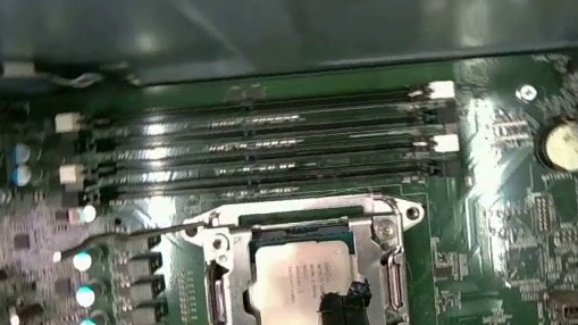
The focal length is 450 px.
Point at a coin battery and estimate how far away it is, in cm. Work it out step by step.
Position in the image: (567, 146)
Endpoints: (567, 122), (567, 171)
Apparent size = 171 − 122 = 49 px
Physical size ≈ 2.0 cm
Distance = focal length × physical size / apparent size = 450 × 2.0 / 49 = 18.4 cm
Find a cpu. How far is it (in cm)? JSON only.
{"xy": [289, 276], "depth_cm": 18.5}
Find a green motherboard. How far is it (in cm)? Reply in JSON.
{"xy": [510, 235], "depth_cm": 19.2}
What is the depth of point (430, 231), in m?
0.192
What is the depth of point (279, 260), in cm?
18.5
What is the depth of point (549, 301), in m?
0.192
